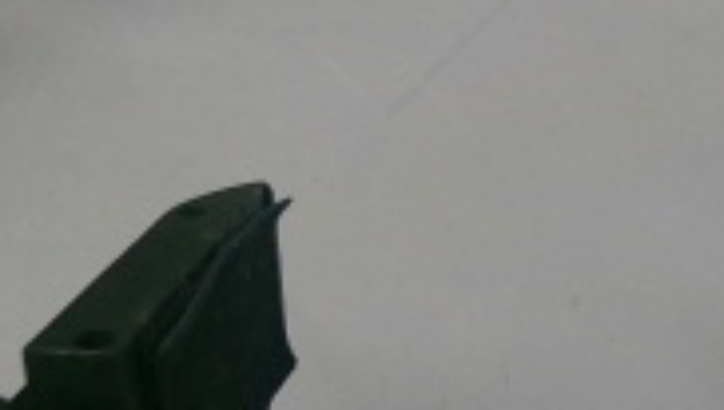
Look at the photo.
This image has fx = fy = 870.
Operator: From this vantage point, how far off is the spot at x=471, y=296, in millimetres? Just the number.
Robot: 179
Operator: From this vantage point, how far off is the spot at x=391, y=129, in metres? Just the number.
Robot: 0.229
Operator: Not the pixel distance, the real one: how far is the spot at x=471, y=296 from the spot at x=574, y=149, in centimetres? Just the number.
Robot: 5.1
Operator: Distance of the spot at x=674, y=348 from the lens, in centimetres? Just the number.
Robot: 15.6
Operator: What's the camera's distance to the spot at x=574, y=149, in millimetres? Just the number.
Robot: 205
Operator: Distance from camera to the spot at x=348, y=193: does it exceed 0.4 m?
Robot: No
